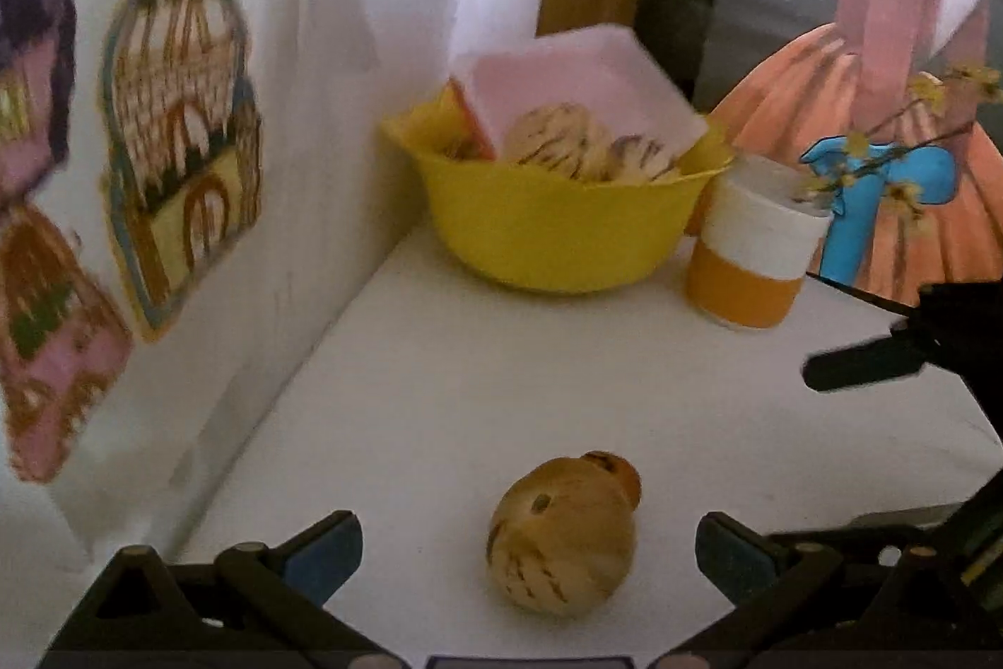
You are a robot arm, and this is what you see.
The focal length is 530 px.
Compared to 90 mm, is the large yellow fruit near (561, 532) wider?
no
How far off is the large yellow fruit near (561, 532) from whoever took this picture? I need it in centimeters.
around 14.6 cm
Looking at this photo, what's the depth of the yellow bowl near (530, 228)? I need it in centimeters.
around 26.1 cm
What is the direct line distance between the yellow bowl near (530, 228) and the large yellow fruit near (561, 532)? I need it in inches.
around 6.6 in
